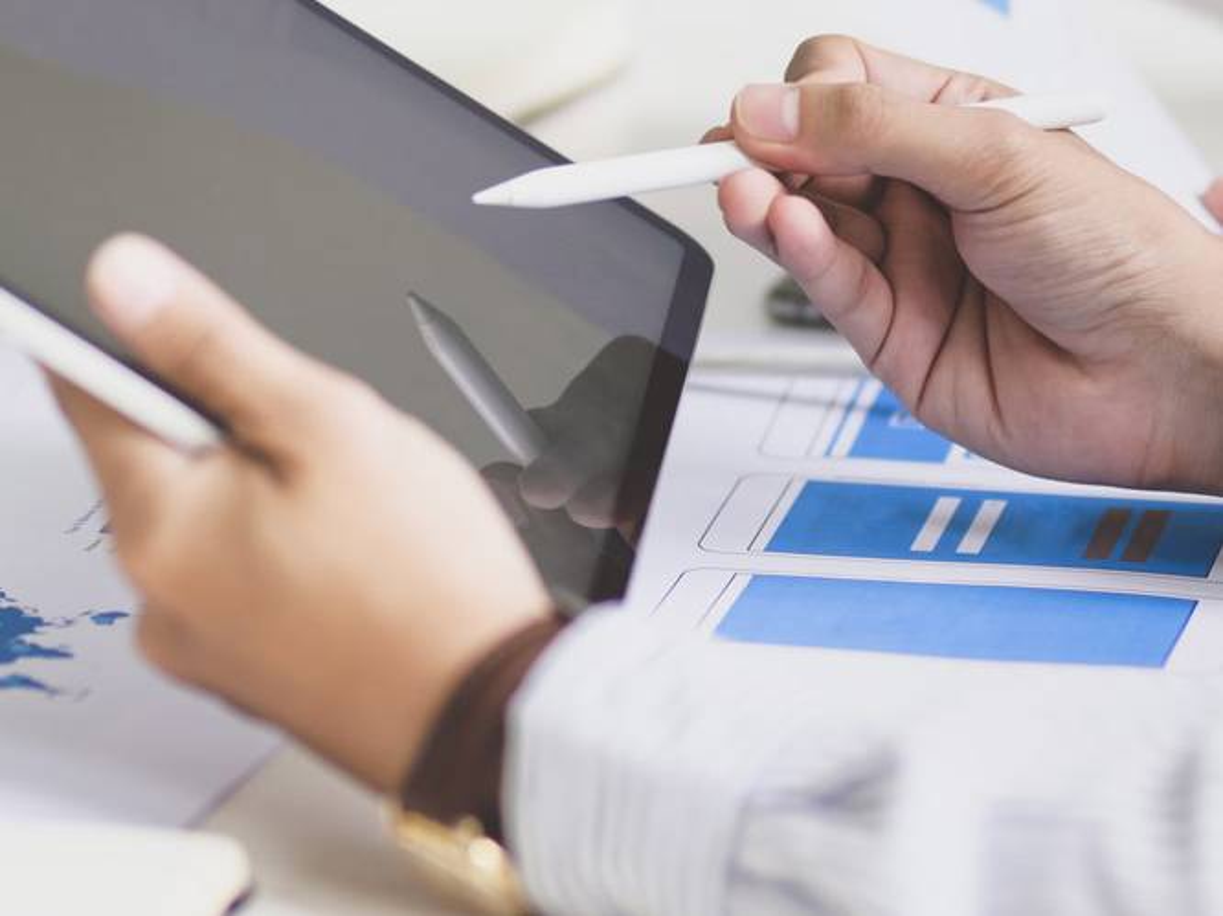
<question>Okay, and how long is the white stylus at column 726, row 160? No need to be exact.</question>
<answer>Approximately 16 cm.</answer>
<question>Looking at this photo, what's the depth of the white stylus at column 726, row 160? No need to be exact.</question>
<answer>Approximately 63 cm.</answer>
